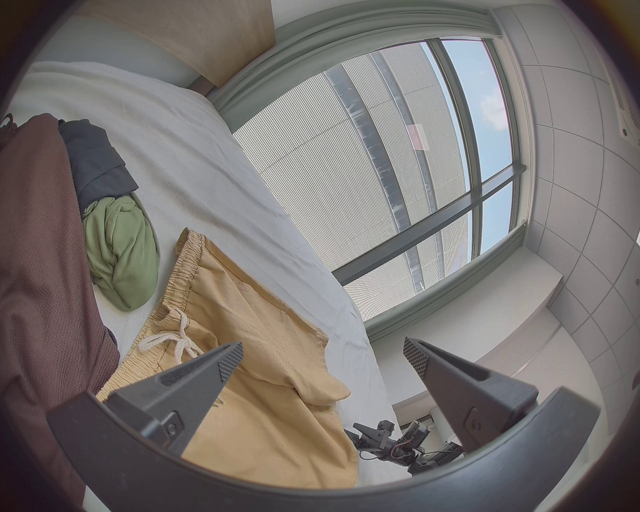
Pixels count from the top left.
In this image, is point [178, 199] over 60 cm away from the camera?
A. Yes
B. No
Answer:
B
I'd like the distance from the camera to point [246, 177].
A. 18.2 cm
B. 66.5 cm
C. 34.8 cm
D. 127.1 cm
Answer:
B
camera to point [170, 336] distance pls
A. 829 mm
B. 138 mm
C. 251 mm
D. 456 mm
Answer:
B
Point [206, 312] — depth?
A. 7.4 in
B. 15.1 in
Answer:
A
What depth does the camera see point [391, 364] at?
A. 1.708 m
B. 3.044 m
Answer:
A
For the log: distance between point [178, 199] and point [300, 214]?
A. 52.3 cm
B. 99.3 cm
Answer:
B
